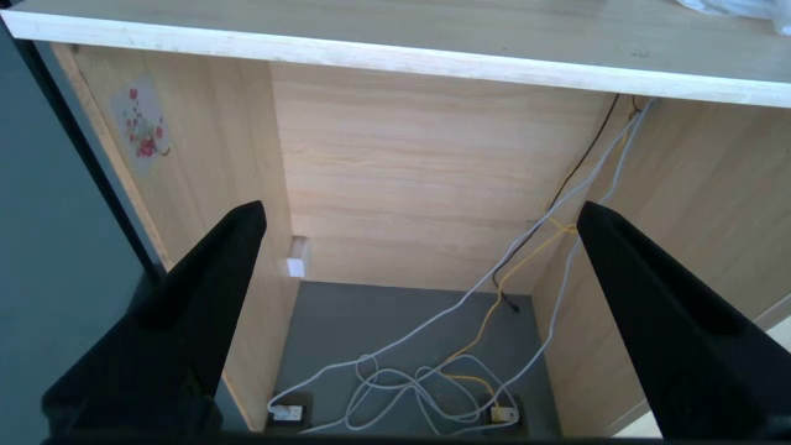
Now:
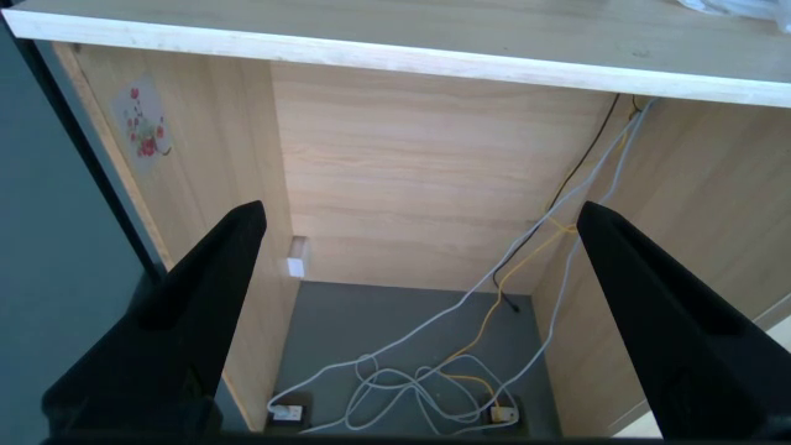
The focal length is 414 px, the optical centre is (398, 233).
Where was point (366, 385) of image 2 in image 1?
[366, 385]
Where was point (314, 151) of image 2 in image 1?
[314, 151]
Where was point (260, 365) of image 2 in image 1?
[260, 365]
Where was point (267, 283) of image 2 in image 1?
[267, 283]
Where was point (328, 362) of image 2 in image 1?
[328, 362]
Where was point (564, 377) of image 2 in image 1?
[564, 377]
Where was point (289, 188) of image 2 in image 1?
[289, 188]
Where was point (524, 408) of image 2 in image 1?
[524, 408]
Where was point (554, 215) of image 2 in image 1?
[554, 215]
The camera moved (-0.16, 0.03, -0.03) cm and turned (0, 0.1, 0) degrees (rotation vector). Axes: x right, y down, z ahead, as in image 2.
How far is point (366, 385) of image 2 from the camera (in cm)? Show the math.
Match in image 1: (366, 385)
Lens distortion: small
Corrected for the turn = (366, 385) rotated by (0, -0.1, 0) degrees = (365, 385)
Parallax in x = 365 − 366 = -1 px, too small to triangulate
Depth ≈ 114.4 cm
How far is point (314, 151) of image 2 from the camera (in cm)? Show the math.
Match in image 1: (314, 151)
Lens distortion: small
Corrected for the turn = (314, 151) rotated by (0, -0.1, 0) degrees = (313, 151)
Parallax in x = 313 − 314 = -1 px, too small to triangulate
Depth ≈ 95.5 cm
